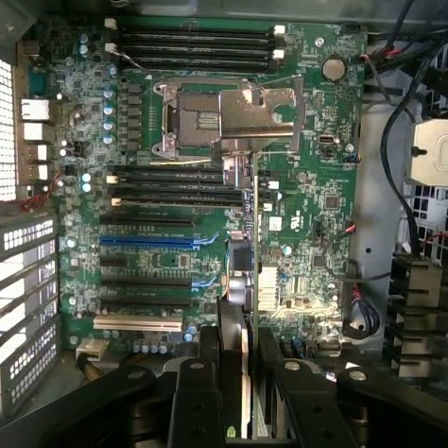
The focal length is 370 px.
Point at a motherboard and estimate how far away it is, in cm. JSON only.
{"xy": [203, 149], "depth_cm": 34.6}
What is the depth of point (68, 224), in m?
0.359
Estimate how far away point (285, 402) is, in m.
0.088
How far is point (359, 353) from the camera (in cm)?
37.2
